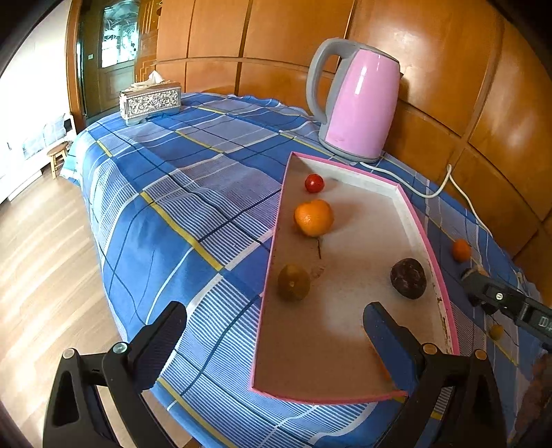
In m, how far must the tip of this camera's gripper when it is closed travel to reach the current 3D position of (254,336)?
0.050

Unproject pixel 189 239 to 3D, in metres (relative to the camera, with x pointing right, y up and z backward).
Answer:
(-0.084, 0.001, -0.198)

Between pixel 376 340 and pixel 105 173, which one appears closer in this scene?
pixel 376 340

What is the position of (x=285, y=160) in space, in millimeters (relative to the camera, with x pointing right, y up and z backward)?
(19, 135, -342)

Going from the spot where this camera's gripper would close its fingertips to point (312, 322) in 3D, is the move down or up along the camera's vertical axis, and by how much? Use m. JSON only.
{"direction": "down", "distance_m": 0.032}

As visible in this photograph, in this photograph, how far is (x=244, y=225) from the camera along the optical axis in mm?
223

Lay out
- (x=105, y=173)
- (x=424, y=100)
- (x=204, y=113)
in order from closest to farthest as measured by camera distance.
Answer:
(x=105, y=173) < (x=424, y=100) < (x=204, y=113)

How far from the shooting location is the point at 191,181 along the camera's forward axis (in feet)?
0.865

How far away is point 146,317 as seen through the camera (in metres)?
0.186

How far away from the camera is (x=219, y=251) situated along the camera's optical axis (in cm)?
19.7

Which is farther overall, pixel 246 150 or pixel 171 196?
pixel 246 150

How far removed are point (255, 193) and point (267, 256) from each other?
10.0cm

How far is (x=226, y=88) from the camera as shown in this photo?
2.232ft

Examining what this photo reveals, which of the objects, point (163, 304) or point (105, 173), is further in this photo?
point (105, 173)

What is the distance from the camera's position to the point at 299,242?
21.7cm

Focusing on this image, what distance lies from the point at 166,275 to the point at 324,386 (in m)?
0.169

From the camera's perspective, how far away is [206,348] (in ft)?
0.528

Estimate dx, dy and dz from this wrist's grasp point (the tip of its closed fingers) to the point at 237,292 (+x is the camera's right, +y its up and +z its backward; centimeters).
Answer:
(-3.1, -0.8, -4.2)

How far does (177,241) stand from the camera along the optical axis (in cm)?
19.8

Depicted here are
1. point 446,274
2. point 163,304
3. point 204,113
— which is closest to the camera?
point 163,304

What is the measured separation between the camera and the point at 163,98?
1.376 ft

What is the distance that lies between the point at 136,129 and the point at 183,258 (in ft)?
1.425

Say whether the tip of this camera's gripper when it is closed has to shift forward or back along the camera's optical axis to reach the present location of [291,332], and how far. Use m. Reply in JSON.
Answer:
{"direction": "forward", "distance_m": 0.024}

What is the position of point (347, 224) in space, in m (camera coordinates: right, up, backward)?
(0.090, 0.020, -0.250)

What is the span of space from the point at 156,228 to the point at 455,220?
0.561 meters

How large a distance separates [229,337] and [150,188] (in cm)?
21.6

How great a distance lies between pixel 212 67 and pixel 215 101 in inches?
10.50
